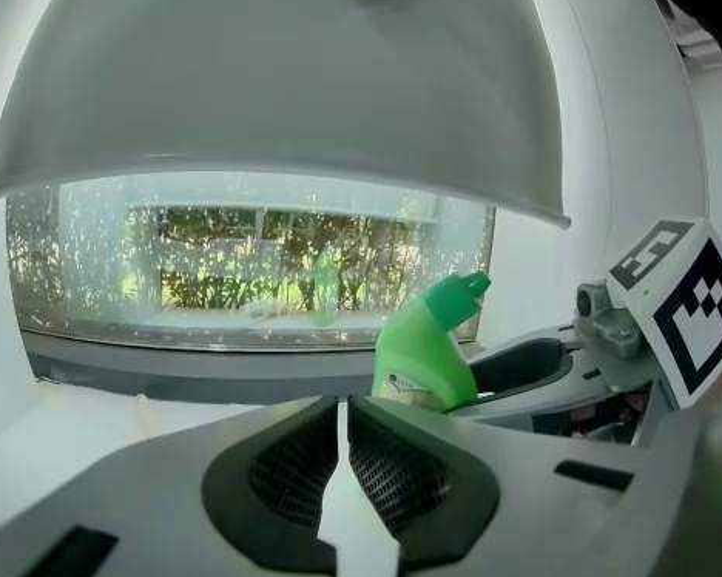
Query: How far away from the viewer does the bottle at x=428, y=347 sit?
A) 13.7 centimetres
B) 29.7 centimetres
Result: A
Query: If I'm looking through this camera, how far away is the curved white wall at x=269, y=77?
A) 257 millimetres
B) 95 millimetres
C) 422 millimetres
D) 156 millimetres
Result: D
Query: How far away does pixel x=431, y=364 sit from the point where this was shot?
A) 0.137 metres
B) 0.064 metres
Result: A
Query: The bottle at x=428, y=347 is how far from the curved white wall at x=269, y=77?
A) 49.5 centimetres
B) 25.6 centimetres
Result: B
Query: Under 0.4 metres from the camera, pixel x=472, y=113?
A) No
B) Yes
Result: B
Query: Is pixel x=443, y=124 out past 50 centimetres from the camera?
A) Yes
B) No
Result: B
